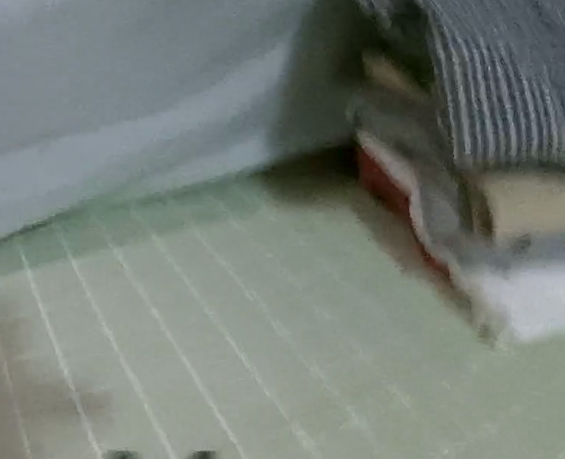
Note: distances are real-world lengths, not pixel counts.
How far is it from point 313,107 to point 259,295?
230 millimetres

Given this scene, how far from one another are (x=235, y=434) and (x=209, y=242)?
21.4 centimetres

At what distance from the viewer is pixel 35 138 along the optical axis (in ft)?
1.301

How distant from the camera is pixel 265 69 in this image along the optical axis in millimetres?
521

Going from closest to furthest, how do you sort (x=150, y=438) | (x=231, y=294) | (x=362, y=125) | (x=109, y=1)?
(x=150, y=438)
(x=109, y=1)
(x=231, y=294)
(x=362, y=125)

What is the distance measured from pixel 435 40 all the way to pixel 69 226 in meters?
0.352

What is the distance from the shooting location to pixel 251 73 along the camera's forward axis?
51.5cm

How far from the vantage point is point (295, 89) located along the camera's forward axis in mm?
556

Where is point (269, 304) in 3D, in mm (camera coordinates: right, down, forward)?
(-10, 57, 432)

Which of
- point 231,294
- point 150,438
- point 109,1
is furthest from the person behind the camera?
point 231,294

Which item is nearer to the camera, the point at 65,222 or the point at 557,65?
the point at 557,65

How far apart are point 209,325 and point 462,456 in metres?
0.200

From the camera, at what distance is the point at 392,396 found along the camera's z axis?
0.362 meters

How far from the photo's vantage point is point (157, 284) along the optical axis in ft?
1.437

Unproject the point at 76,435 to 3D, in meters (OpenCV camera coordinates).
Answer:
(-0.119, 0.120, 0.301)

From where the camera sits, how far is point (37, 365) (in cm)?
34.6

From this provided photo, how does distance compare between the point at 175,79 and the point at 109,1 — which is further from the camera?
the point at 175,79

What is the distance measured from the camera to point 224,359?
0.374 meters

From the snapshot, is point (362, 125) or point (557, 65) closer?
point (557, 65)

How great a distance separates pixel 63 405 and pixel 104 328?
0.254ft

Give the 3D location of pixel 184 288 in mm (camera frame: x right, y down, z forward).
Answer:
(-76, 46, 439)

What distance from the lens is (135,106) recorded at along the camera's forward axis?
1.474 feet

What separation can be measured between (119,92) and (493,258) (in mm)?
320
